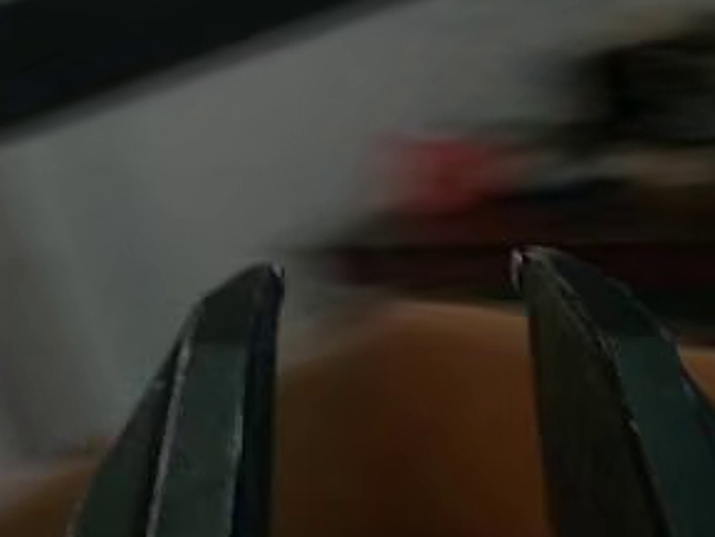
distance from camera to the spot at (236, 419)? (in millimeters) Around 82 millimeters.
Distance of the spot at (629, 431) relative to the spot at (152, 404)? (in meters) Looks like 0.038 meters.
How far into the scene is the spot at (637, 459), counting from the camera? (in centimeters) Its depth is about 7.8 centimeters.
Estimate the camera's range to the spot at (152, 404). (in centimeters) It's 8.3 centimeters away.
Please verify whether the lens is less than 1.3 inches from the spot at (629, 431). No
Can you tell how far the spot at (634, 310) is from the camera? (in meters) It's 0.092 meters away.
